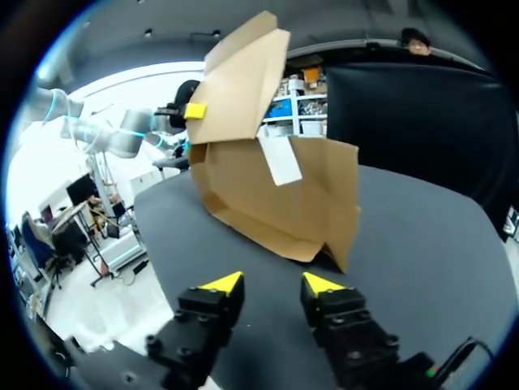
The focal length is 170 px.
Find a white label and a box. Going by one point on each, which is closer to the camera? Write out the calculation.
White label: at (280, 159), depth: about 15.3 cm
Box: at (276, 196), depth: about 22.4 cm
Depths: 15.3 < 22.4
Answer: white label
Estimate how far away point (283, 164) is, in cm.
15.4
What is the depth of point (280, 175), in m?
0.151
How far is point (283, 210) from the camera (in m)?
0.228
